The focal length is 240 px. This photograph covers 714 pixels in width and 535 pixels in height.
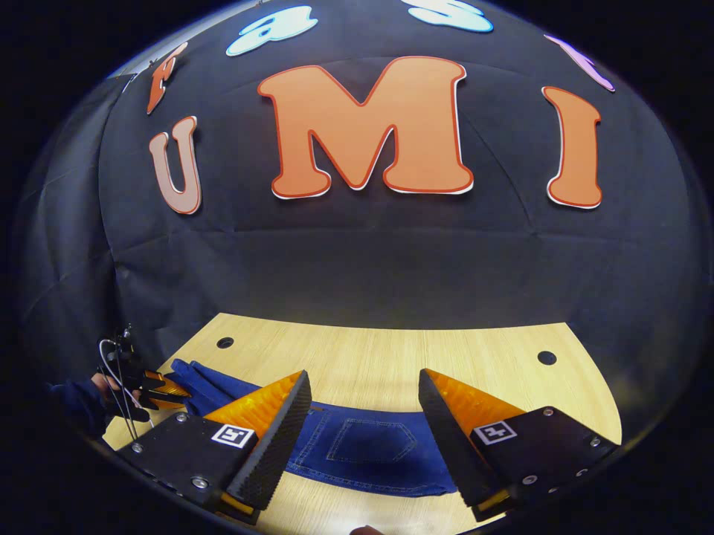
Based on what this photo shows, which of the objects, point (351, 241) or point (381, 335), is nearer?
point (351, 241)

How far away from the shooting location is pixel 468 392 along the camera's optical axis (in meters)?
0.104

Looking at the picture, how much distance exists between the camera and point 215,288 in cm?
67.9

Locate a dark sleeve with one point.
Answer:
(78,406)

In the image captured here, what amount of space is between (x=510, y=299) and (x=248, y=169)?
681 millimetres

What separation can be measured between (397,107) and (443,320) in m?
0.548

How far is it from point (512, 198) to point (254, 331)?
2.490 feet

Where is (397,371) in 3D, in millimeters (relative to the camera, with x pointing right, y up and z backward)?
(90, -260, -477)

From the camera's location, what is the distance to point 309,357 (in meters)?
0.542

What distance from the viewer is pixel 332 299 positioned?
1.944 ft

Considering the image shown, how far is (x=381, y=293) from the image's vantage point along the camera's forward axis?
55.2 cm

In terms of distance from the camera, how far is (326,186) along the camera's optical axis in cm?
41.8

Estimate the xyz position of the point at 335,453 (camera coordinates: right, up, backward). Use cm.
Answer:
(-3.7, -34.3, -27.3)

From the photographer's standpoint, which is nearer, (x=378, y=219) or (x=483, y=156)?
(x=483, y=156)

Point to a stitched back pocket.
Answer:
[372, 441]

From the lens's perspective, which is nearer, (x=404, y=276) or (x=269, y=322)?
(x=404, y=276)

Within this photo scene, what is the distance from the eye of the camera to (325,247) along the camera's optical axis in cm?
50.2

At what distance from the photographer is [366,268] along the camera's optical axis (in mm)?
514

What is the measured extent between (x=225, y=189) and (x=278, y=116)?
0.226 meters
